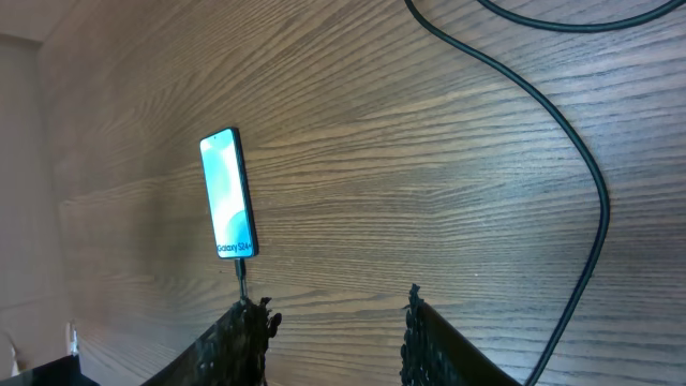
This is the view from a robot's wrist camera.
**Question:** Distance from the jaw tips to the phone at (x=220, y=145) along the approach axis?
**Answer:** The phone lies ahead of the gripper tips, along the gripper axis, by 34.3 centimeters.

**Question:** Which direction and how far sideways to align the fingertips with the phone?
**Answer:** Seen from the wrist camera, the phone is offset from the fingertips by 15.1 centimeters left.

